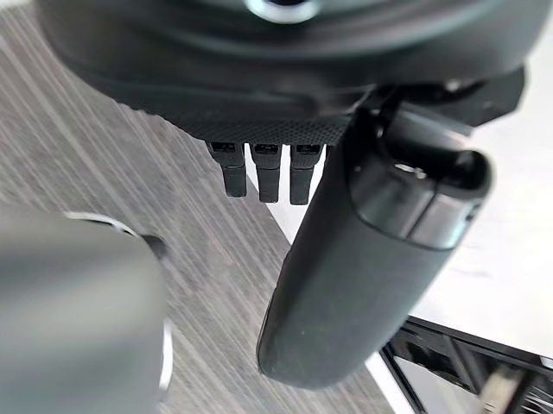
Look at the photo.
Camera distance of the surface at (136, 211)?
554 millimetres

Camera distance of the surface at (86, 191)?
519 millimetres

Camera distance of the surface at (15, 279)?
126 millimetres

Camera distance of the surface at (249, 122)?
77 millimetres

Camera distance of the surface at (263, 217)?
675 millimetres

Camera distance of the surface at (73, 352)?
126 millimetres

